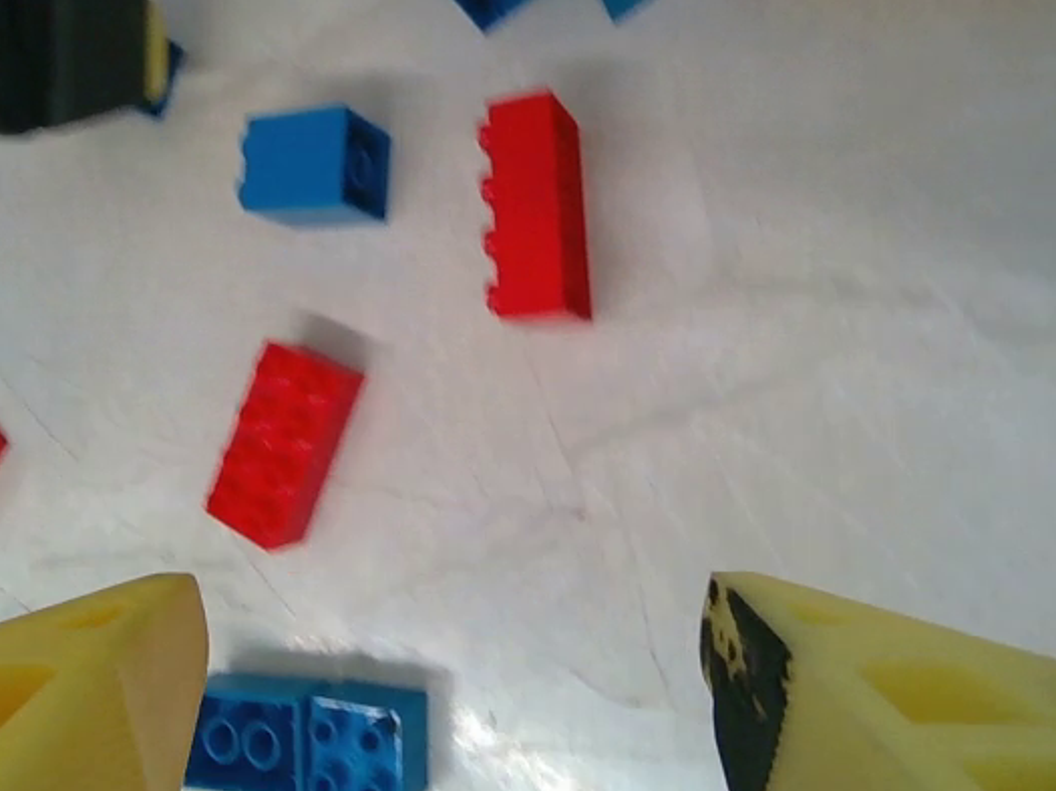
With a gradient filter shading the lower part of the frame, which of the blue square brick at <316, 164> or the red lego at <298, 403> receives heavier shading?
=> the red lego
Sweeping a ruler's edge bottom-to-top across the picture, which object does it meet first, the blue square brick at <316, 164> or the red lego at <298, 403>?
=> the red lego
